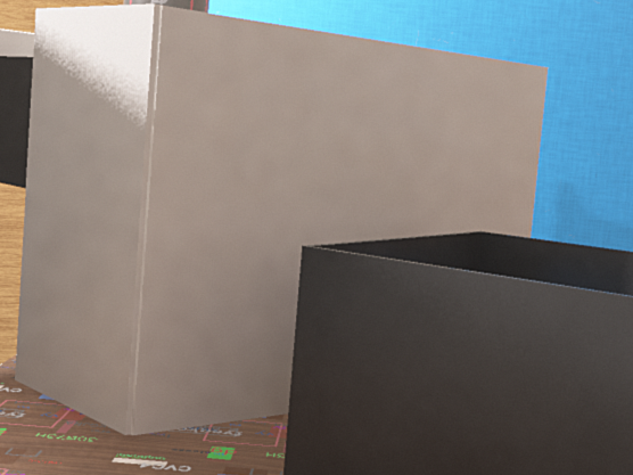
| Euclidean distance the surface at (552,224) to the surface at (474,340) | 103.9 cm |
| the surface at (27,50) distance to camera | 116.1 cm |
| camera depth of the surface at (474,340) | 72.4 cm |
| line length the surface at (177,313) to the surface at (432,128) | 32.0 cm |
